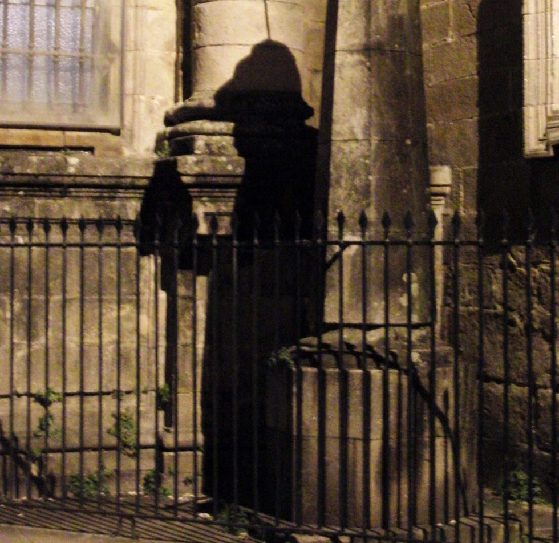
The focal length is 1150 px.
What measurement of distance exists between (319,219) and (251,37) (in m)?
2.56

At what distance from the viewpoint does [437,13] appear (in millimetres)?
8188

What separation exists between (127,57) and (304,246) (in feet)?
9.92

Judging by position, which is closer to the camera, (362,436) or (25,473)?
(362,436)

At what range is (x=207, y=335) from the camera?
25.7 feet

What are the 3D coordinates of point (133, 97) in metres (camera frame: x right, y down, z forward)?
(-1.07, -1.28, 8.43)

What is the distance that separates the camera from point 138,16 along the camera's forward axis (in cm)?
838

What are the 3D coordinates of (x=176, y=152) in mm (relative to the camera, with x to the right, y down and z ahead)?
(-713, -828, 7945)

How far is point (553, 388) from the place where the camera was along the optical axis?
214 inches

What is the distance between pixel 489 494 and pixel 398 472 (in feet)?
5.17

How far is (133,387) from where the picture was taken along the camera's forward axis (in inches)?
311

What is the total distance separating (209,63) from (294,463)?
3.23m

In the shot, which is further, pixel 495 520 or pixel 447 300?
pixel 447 300

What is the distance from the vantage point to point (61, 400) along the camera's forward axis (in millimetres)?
7699

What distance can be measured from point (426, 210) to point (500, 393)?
1.59 meters

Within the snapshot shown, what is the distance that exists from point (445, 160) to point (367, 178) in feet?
6.00

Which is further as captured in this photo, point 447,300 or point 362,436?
point 447,300

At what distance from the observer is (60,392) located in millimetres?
7672

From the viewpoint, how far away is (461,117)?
26.0 ft

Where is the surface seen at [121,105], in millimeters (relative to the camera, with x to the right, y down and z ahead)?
(-1154, -1217, 8391)

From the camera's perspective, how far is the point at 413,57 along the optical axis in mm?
6566
